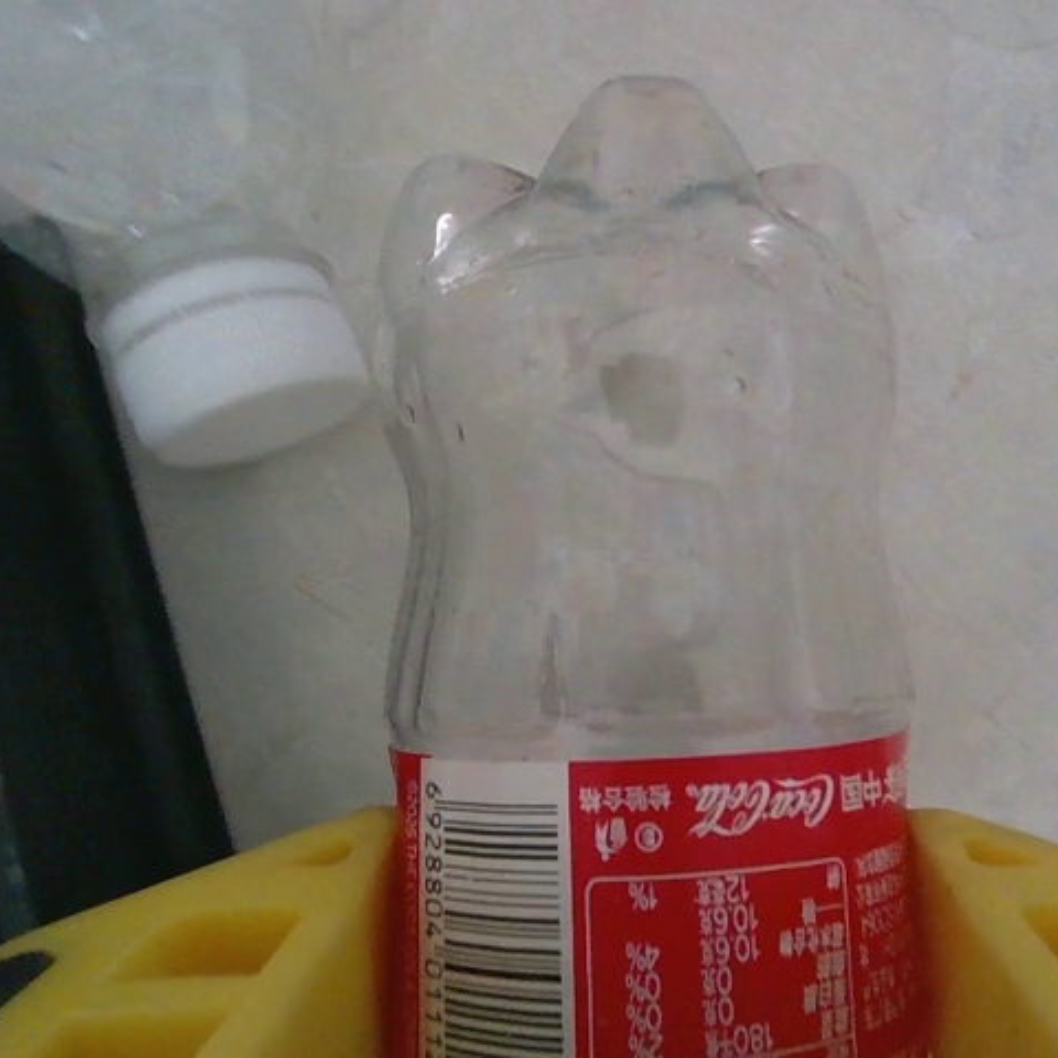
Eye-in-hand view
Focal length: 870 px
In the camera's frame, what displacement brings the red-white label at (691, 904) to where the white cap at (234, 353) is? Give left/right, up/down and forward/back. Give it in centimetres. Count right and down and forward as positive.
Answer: -5.6, -5.2, +4.1
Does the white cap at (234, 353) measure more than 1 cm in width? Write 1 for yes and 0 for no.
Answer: 1
